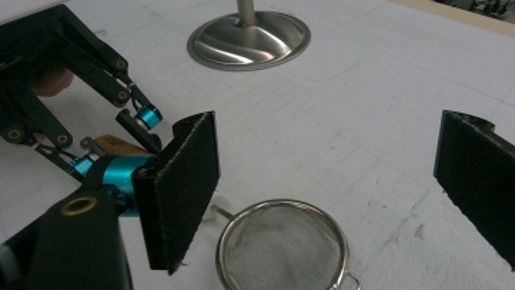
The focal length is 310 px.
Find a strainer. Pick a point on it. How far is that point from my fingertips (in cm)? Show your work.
Where the fingertips would meet: pixel (319, 142), depth ≈ 11.2 cm
Strainer: pixel (281, 245), depth ≈ 18.3 cm
Ahead = object depth − fingertip depth = 18.3 − 11.2 = 7.1 cm
Right of the fingertips ≈ -1.6 cm
Down from the fingertips ≈ 6.6 cm
Straight-line distance = √(ahead² + right² + down²) = √(7.1² + (-1.6)² + 6.6²) = 9.8 cm
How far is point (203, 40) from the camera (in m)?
0.367
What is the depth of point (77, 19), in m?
0.204
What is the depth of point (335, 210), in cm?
19.9
